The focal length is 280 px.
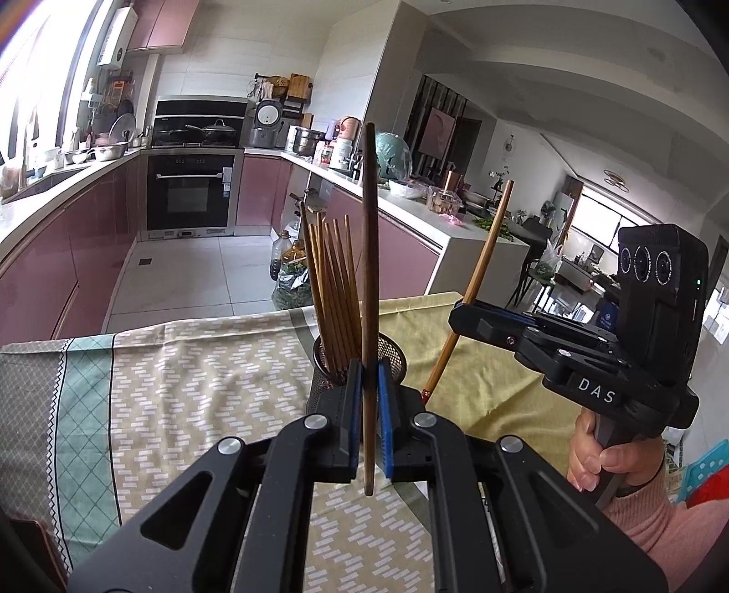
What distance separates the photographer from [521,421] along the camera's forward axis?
34.2 centimetres

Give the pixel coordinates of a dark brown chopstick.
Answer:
[370, 237]

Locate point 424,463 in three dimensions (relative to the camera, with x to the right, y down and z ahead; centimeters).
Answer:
(1.6, 4.6, 6.6)

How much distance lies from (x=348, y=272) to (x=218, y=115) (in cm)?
264.0

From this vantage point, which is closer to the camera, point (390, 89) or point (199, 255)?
point (390, 89)

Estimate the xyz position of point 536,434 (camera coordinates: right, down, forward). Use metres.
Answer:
(0.250, 0.208, 0.322)

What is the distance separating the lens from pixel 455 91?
312.8 centimetres

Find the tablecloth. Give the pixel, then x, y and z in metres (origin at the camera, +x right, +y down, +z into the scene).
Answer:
(192, 388), at (-0.203, 0.109, 0.266)

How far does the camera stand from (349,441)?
0.247 feet

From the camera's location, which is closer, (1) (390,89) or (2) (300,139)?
(1) (390,89)

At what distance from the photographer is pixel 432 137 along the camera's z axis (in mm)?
3370

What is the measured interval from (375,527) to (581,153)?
579.4 cm

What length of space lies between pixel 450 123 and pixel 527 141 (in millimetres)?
2007

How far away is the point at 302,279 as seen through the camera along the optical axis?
144.6 centimetres

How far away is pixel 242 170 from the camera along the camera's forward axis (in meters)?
2.006

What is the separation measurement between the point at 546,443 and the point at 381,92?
2.046 m

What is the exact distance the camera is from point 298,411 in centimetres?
29.0

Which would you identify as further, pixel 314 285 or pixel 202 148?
pixel 202 148

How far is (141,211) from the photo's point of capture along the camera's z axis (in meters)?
1.661
